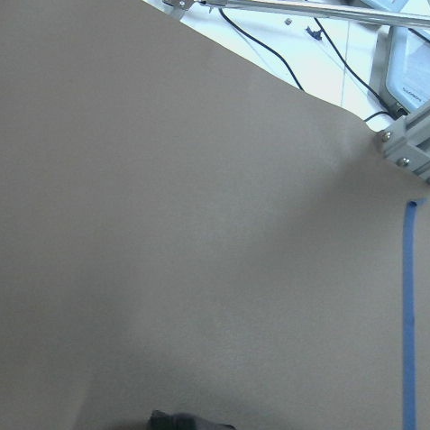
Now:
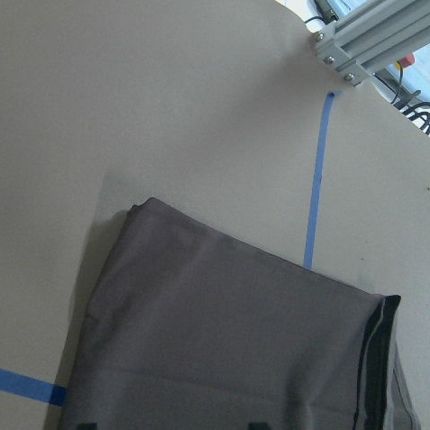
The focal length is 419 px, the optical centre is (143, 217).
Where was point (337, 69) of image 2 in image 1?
[416, 172]
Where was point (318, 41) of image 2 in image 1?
[385, 140]
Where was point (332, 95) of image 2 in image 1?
[413, 204]
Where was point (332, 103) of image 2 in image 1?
[415, 214]
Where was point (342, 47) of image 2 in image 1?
[418, 146]
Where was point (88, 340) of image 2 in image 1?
out of view
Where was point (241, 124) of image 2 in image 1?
[290, 254]
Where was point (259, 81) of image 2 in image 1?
[311, 196]
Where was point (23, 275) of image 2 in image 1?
out of view
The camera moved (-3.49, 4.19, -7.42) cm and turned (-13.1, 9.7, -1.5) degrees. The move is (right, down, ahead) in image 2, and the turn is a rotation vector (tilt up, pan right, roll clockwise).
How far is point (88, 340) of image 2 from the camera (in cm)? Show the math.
In image 1: out of view, so can't triangulate
Estimated depth ≈ 25.0 cm
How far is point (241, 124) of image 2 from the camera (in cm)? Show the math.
In image 1: (290, 254)
Lens distortion: small
With the camera's turn undone = (290, 254) rotated by (13.1, -9.7, 1.5) degrees = (215, 161)
Parallax in y = 161 - 124 = 37 px
Pixels from centre = 161 - 217 = -56 px
Depth = (focal length × move down - pixels from centre × move ahead) / parallax = (419 × 4.19 - (-56) × (-7.42)) / 37 = (1755.61 - 415.52) / 37 = 1340.09 / 37 = 36.2 cm
